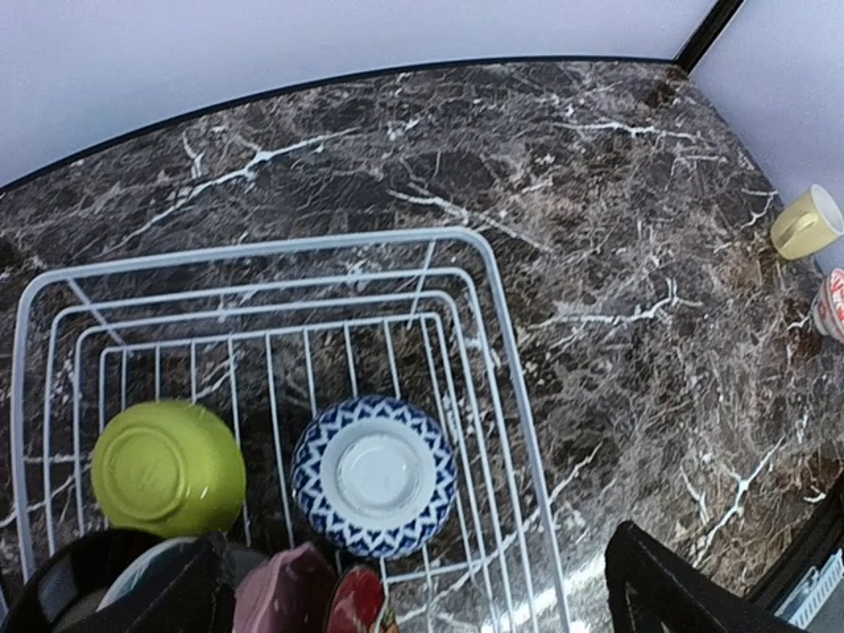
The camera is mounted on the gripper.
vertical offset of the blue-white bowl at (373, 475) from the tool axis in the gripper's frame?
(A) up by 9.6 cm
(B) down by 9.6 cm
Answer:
B
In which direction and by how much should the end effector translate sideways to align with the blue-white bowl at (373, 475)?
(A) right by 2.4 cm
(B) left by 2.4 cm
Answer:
B
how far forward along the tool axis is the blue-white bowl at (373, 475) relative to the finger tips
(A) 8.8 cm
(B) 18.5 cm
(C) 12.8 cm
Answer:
C
